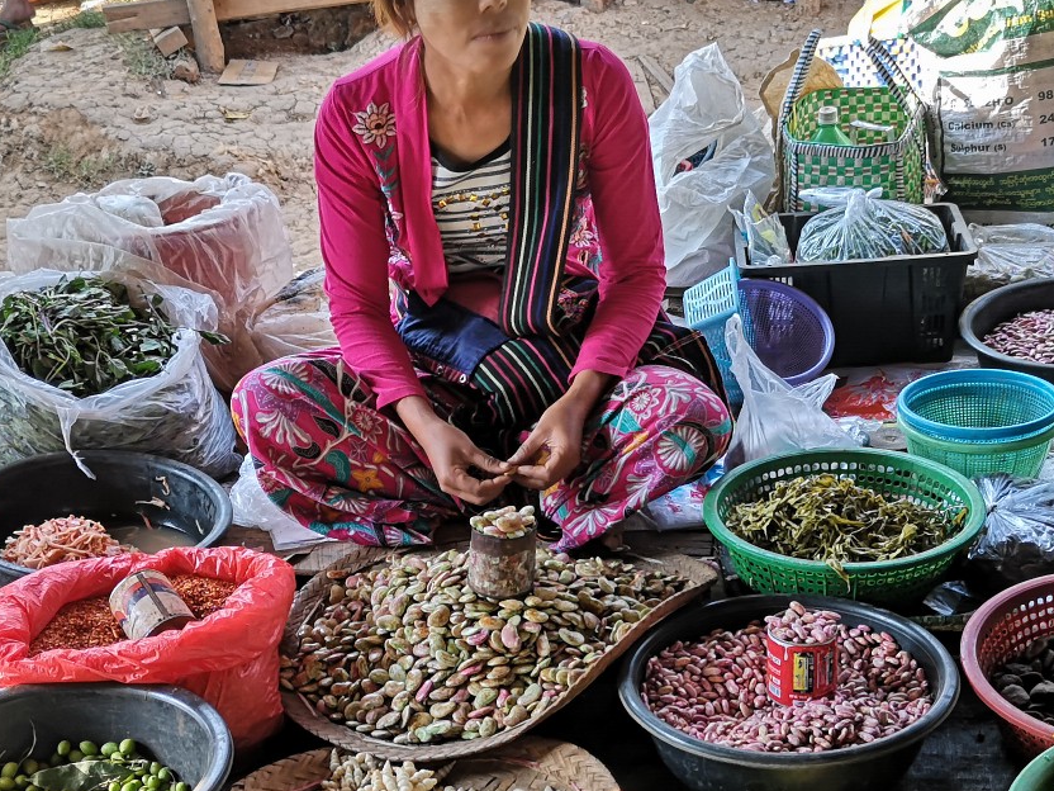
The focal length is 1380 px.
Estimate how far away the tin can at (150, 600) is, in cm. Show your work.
Opposite edges: (132, 573), (163, 631)
Physical size ≈ 12.4 cm
Apparent size = sqrt((163 - 132)^2 + (631 - 573)^2) = 66 px
Distance = focal length * physical size / apparent size = 1380 * 12.4 / 66 = 259.3 cm
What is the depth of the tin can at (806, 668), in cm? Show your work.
Opposite edges: (766, 668), (840, 668)
Physical size ≈ 13.1 cm
Apparent size = 840 - 766 = 74 px
Distance = focal length * physical size / apparent size = 1380 * 13.1 / 74 = 244.3 cm
